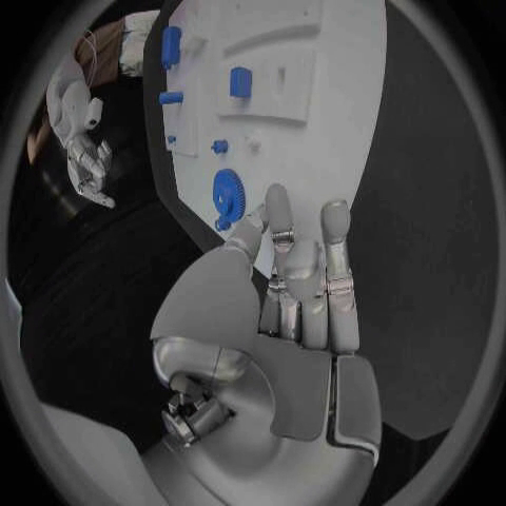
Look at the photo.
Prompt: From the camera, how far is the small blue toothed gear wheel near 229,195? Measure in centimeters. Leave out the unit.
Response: 17.3

